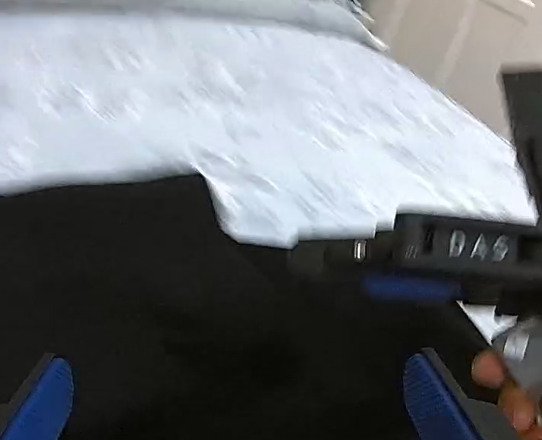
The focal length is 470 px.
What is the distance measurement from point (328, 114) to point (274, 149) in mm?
191

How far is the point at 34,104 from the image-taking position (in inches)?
18.91

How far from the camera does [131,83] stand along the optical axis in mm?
594

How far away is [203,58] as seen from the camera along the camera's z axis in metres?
0.76

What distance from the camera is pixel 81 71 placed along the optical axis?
1.931 feet

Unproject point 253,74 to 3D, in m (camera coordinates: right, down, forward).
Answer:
(-0.026, -0.241, 0.760)

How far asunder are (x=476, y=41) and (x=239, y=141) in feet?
4.83

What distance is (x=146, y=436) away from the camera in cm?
20.6

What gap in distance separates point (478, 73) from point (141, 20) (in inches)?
50.30

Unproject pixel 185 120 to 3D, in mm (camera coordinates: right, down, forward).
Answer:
(-100, -118, 544)

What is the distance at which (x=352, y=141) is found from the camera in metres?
0.64

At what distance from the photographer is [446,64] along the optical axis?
1.73m

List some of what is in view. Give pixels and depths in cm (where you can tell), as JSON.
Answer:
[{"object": "black pants", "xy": [115, 329]}, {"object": "white patterned bed cover", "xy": [10, 103], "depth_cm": 46.9}]

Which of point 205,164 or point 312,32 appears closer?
point 205,164

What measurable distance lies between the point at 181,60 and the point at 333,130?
0.27 metres

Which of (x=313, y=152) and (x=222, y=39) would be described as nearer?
(x=313, y=152)

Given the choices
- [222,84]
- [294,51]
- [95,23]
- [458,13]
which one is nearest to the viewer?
[222,84]

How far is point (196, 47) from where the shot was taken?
807mm
